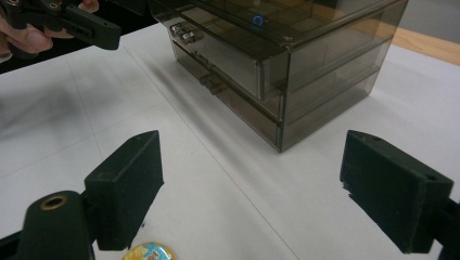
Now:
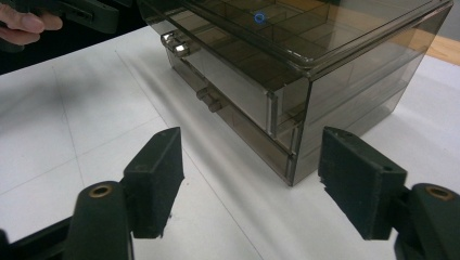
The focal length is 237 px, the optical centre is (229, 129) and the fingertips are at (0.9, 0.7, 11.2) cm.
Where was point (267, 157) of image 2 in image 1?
[260, 131]
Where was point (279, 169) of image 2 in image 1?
[270, 139]
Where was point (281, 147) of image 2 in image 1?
[271, 118]
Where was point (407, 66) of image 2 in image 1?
[376, 51]
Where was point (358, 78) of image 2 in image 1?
[332, 58]
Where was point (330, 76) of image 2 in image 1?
[306, 51]
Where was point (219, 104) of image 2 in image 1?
[219, 88]
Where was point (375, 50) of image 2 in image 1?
[343, 33]
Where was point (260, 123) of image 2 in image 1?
[252, 91]
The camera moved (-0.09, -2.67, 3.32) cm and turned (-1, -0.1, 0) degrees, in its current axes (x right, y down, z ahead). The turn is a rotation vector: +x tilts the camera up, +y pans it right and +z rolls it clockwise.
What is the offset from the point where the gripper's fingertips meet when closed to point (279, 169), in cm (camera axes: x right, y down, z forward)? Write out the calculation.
In image 1: (270, 139)
Lens distortion: small
Without the rotation = (270, 139) rotated by (1, 0.1, 0) degrees = (270, 135)
Shift in y = 135 - 169 = -34 px
Pixels from centre = 135 - 129 = 6 px
Depth = (focal length * move down - pixels from centre * move ahead) / shift = (237 * (-2.67) - 6 * 3.32) / (-34) = (-632.79 - 19.92) / (-34) = -652.71 / (-34) = 19.2 cm
Right of the camera = (x - centre x) * depth / focal length = (279 - 229) * 19.2 / 237 = 4.1 cm
Down from the camera = (y - centre y) * depth / focal length = (169 - 129) * 19.2 / 237 = 3.2 cm
From the fingertips = (right, down, depth) - fingertips = (4.1, 3.2, 19.2) - (0.9, 0.7, 11.2) = (3.2, 2.5, 8.0) cm
If I closed now, would that point be between the fingertips? no
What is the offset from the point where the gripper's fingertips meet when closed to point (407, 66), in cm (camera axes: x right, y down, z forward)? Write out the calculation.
In image 1: (376, 51)
Lens distortion: small
Without the rotation = (376, 51) rotated by (1, 0.1, 0) degrees = (377, 46)
Shift in x = 377 - 407 = -30 px
Pixels from centre = 377 - 229 = 148 px
Depth = (focal length * move right - pixels from centre * move ahead) / shift = (237 * (-0.09) - 148 * 3.32) / (-30) = (-21.33 - 491.36) / (-30) = -512.69 / (-30) = 17.1 cm
Right of the camera ≈ 13.0 cm
Down from the camera ≈ -4.6 cm
From the fingertips = (right, down, depth) - fingertips = (13.0, -4.6, 17.1) - (0.9, 0.7, 11.2) = (12.1, -5.3, 5.9) cm
If I closed now, would that point be between the fingertips? no
